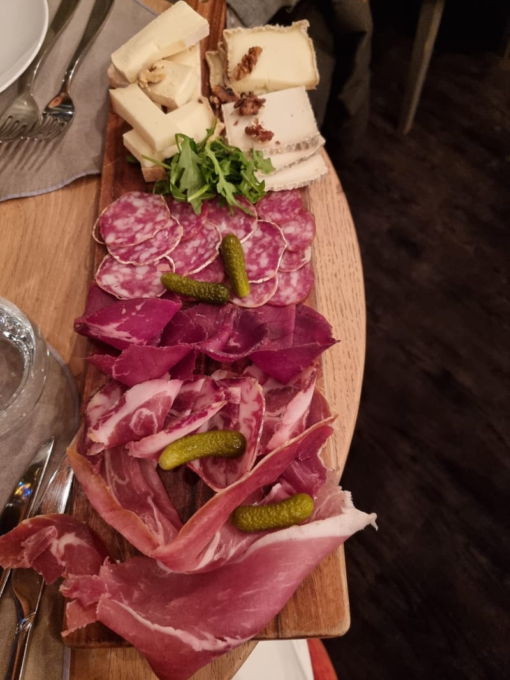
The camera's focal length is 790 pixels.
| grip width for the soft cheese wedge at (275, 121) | 0.05 m |
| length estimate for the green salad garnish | 0.09 m |
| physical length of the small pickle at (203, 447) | 0.05 m |
